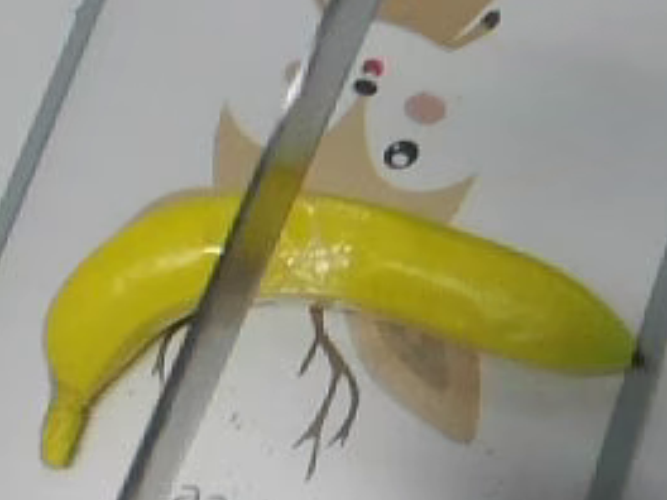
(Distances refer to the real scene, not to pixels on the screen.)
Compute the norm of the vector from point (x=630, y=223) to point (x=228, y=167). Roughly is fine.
127 mm
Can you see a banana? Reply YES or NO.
YES
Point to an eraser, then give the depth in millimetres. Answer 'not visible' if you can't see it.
not visible
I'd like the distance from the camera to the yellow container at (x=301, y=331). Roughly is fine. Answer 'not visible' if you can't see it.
not visible
